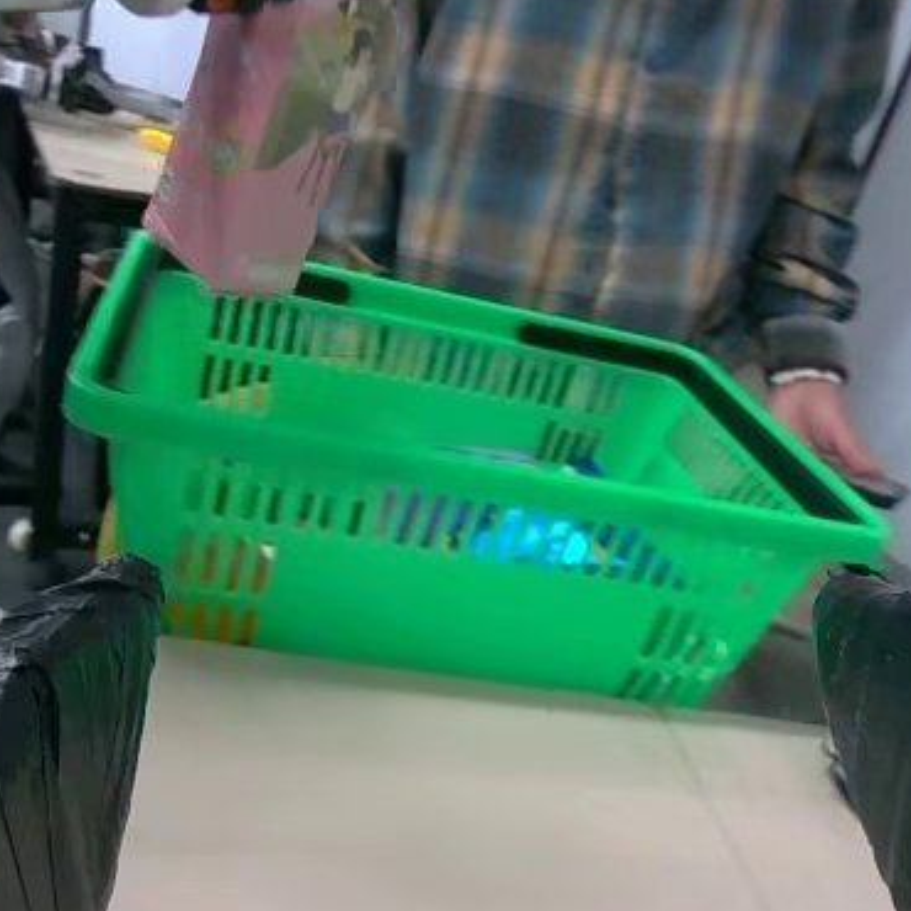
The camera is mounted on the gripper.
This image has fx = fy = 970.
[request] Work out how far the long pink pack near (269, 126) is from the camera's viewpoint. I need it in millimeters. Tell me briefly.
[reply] Around 436 millimetres.
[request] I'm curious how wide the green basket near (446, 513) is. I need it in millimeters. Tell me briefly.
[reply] Something like 380 millimetres.
